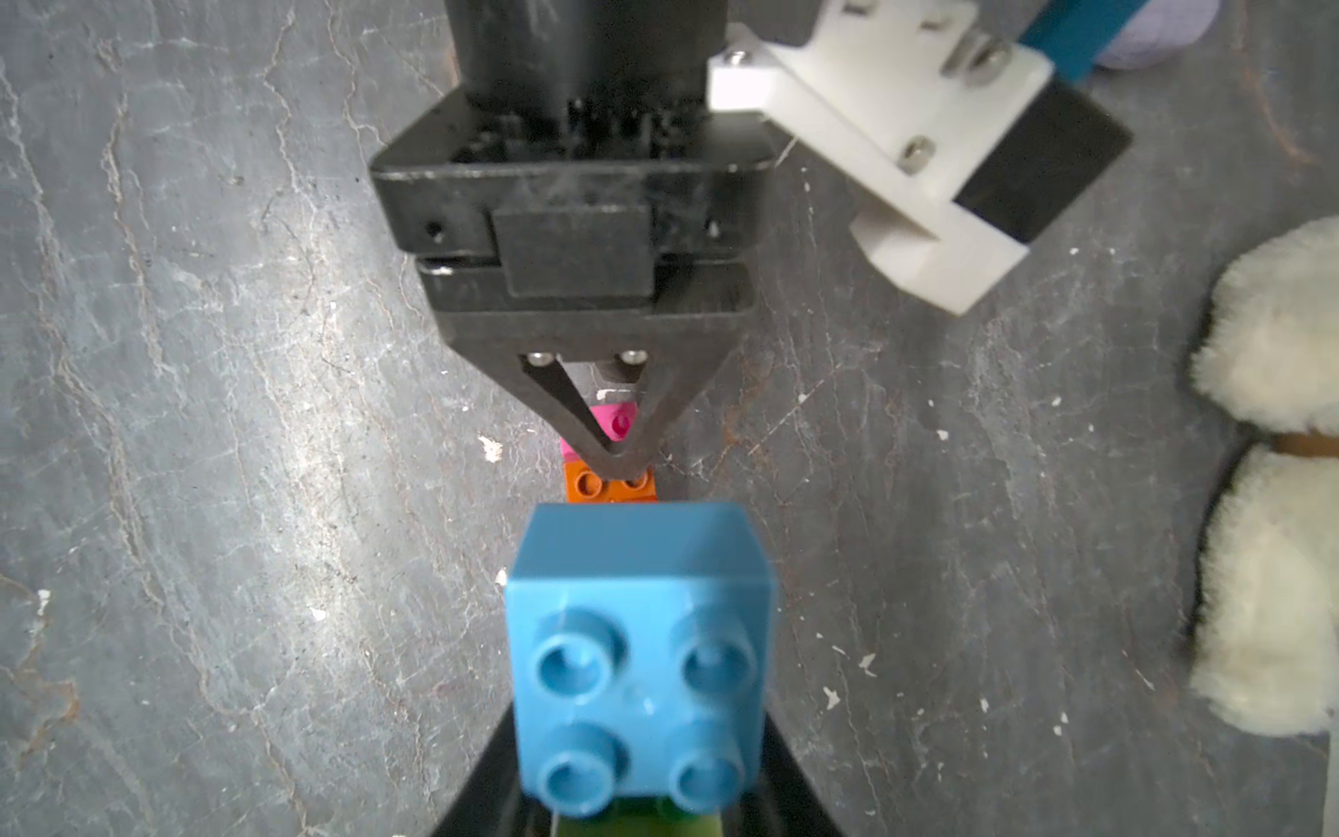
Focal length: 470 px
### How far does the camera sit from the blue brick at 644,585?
0.059 m

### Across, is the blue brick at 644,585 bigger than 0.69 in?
Yes

